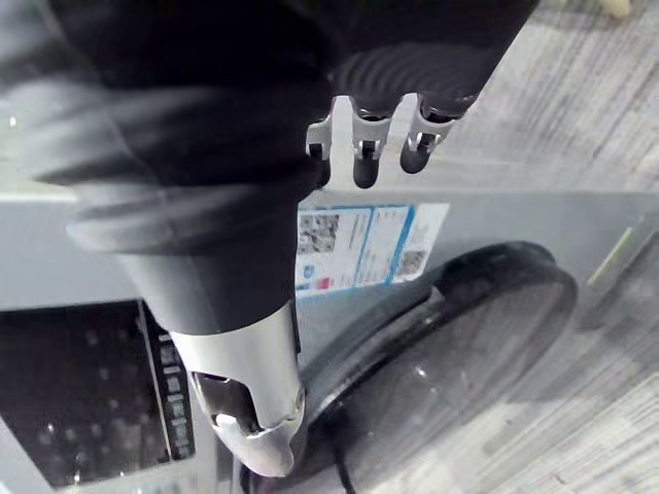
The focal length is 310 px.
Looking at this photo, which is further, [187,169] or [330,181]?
[330,181]

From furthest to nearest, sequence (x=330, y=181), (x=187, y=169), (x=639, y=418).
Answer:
1. (x=639, y=418)
2. (x=330, y=181)
3. (x=187, y=169)

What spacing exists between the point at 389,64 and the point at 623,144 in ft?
2.07

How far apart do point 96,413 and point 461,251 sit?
0.27m

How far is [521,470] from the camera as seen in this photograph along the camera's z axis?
0.74m

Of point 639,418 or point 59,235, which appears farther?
point 639,418

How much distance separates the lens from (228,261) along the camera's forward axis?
4.9 cm

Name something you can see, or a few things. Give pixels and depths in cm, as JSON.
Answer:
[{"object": "blue sticker", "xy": [360, 241], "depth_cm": 19.5}]

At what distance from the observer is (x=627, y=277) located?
20.29 inches

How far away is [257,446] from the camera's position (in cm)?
6.9

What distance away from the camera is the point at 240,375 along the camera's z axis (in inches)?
2.32

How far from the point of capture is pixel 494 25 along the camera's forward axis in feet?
0.21

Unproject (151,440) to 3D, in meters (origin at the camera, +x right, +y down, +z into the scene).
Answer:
(-0.114, 0.123, 0.208)

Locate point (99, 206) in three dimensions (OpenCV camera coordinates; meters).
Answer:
(-0.032, -0.007, 0.045)

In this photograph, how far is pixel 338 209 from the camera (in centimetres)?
17.5

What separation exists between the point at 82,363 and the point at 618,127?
0.72 meters

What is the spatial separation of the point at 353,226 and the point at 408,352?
0.12 meters

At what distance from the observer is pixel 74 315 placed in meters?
0.14
